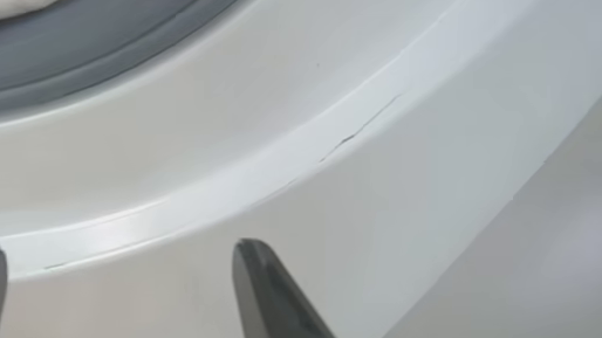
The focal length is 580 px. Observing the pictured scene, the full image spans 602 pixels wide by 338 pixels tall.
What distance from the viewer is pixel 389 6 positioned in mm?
210

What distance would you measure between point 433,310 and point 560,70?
1.354ft

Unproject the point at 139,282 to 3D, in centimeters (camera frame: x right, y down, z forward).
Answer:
(-7.3, 5.4, 25.7)

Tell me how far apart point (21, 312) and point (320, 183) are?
14.8 cm

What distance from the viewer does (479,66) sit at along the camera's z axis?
225mm

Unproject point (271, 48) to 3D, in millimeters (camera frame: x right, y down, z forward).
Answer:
(-10, -43, 207)

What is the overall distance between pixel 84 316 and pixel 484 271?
51.6 centimetres

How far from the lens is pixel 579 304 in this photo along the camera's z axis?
0.71 meters

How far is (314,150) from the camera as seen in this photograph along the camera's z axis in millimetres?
234

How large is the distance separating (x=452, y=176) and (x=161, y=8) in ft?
0.50

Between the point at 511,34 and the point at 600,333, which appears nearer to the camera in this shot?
the point at 511,34

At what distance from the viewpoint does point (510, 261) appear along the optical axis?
2.353 ft

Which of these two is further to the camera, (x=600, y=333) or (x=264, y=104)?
(x=600, y=333)

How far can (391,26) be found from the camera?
0.703 feet

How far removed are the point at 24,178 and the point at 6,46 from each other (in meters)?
0.06

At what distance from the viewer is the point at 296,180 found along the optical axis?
23.8 centimetres

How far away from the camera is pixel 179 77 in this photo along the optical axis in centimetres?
20.3

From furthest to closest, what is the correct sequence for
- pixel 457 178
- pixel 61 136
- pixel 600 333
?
pixel 600 333 > pixel 457 178 > pixel 61 136

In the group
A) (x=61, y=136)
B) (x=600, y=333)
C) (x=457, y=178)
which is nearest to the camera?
(x=61, y=136)

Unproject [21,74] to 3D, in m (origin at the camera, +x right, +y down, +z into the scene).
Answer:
(-0.093, -0.032, 0.178)

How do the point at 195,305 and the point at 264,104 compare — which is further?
the point at 195,305

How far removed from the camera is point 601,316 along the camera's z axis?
27.86 inches
